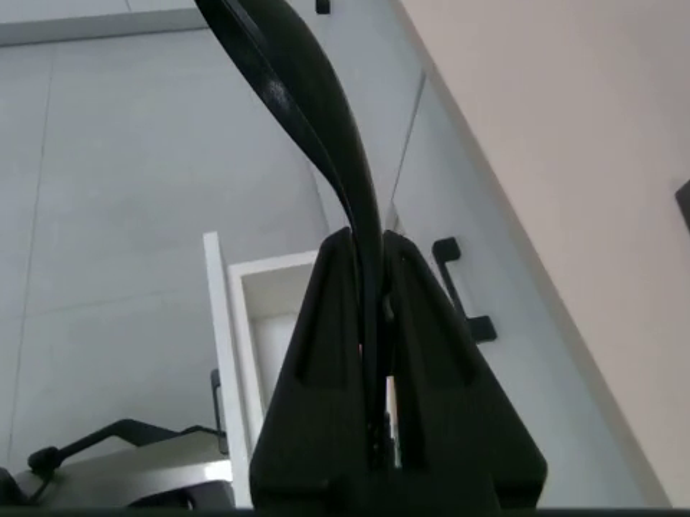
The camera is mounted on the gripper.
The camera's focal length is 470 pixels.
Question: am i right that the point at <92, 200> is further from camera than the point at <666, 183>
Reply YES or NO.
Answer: YES

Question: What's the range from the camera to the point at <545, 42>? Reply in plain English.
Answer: About 0.39 m from the camera.

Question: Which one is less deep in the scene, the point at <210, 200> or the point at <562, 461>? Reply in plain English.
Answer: The point at <562, 461> is closest.

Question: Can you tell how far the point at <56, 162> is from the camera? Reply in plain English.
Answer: About 1.30 m from the camera.

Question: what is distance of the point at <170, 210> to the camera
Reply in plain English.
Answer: 1.22 m or so.

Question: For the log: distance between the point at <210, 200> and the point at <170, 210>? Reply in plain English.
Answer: Close to 0.11 m.

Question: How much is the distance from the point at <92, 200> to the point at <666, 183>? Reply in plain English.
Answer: 1.29 m

